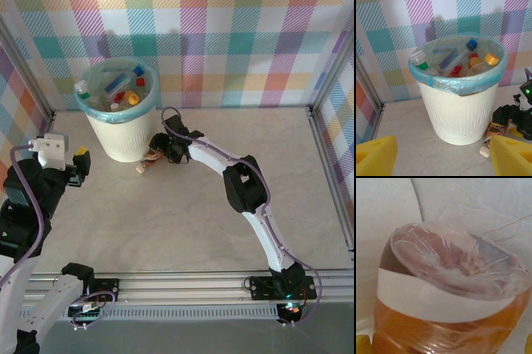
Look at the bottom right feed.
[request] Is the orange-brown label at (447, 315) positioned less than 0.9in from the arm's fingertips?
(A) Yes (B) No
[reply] B
